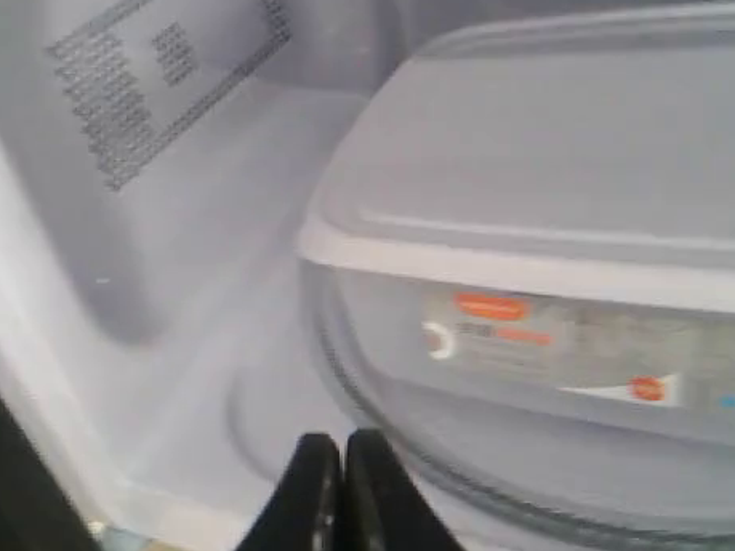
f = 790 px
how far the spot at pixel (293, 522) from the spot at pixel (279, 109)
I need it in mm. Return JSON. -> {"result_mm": 287}
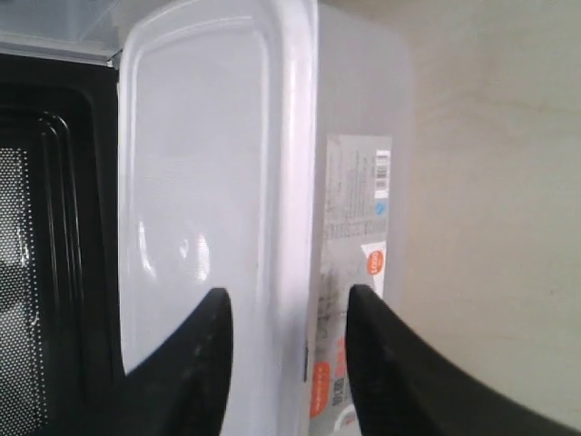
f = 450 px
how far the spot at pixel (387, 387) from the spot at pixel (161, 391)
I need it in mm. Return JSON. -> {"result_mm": 39}
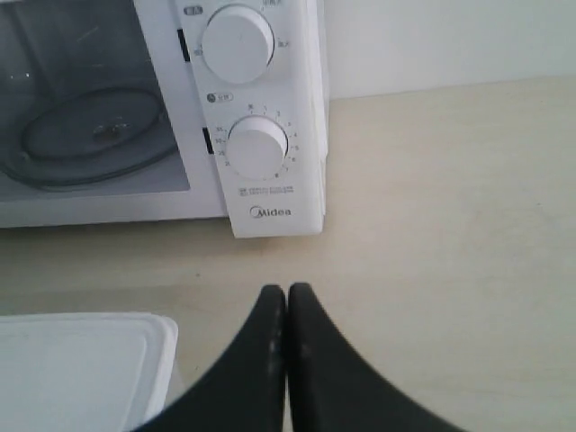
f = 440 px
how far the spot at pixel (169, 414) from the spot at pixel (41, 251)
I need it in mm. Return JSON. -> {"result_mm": 461}
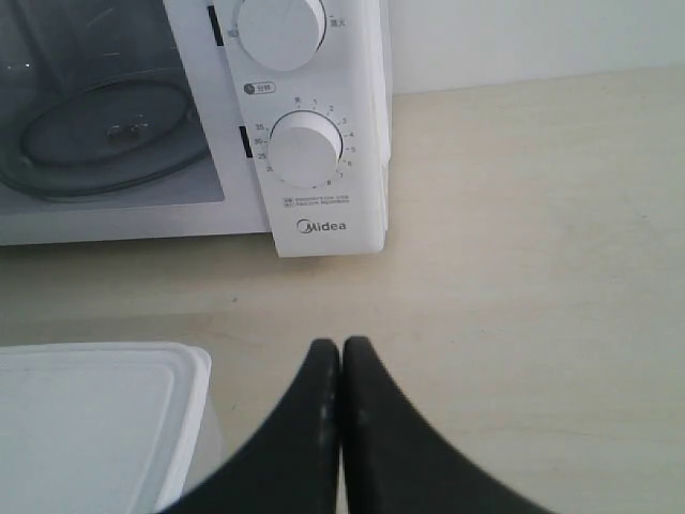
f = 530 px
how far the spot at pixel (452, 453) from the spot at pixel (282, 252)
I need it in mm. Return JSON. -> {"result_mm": 328}
